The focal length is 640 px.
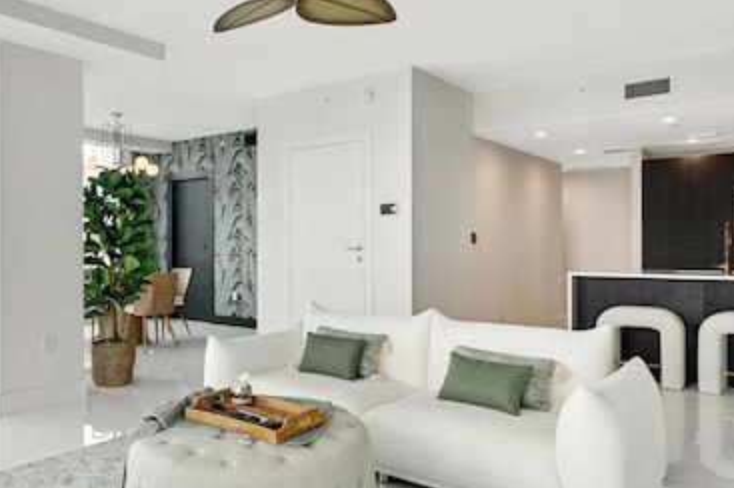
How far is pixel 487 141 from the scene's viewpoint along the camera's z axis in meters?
7.34

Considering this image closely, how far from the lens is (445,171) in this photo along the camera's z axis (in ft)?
21.2

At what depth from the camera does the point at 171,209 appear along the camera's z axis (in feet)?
33.0

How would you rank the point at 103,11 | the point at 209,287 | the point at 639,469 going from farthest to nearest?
the point at 209,287, the point at 103,11, the point at 639,469

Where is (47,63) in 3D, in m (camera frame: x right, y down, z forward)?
(-2.49, -1.41, 4.68)

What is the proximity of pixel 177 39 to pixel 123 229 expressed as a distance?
5.93 ft

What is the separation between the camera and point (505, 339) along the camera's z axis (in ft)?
12.1

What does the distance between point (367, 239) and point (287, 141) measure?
144 centimetres

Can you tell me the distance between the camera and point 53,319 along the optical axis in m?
4.68

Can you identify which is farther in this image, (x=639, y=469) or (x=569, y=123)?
(x=569, y=123)

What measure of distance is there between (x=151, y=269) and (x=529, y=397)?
3.73 metres

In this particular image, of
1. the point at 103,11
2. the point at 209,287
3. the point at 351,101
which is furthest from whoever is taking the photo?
the point at 209,287

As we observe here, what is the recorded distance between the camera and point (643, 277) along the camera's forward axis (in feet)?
20.8

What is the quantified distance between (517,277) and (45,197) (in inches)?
218

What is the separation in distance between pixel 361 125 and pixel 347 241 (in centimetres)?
112

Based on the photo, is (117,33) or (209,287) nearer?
(117,33)

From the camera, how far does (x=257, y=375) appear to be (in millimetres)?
3955

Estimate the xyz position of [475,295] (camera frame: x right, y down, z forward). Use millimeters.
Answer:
(1106, 550, 7044)

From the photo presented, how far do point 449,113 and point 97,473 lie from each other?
15.6ft

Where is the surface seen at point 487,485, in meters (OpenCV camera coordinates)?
(0.52, 1.08, 2.93)

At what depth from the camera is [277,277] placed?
6804 millimetres

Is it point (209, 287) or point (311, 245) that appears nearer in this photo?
point (311, 245)

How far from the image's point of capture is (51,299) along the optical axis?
15.3ft
